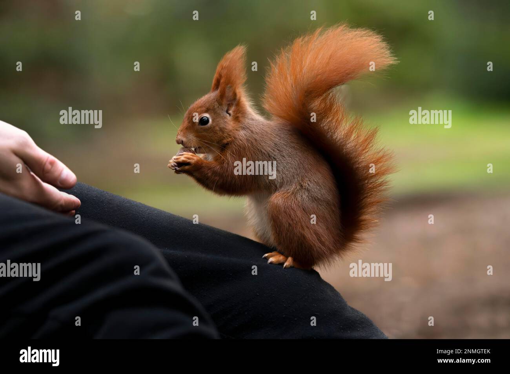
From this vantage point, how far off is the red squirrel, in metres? 0.679 metres
